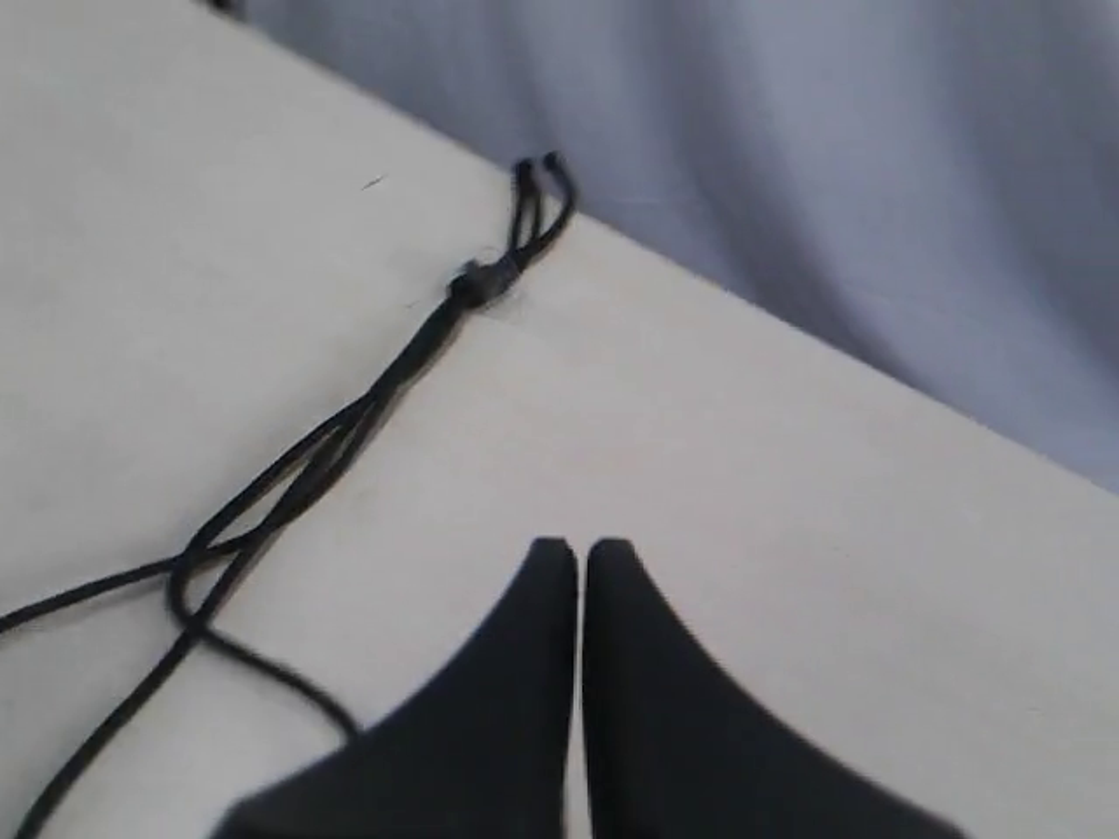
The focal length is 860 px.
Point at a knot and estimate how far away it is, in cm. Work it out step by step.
Pixel: (479, 284)
Edge pixels: (473, 261), (495, 299)
Apparent span = sqrt((495 - 473)^2 + (299 - 261)^2) = 44 px
Actual span: about 2.8 cm
Distance from the camera = focal length * actual span / apparent span = 860 * 2.8 / 44 = 54.7 cm
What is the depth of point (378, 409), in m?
0.488
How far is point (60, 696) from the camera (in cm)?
37.0
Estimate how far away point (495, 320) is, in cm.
55.6
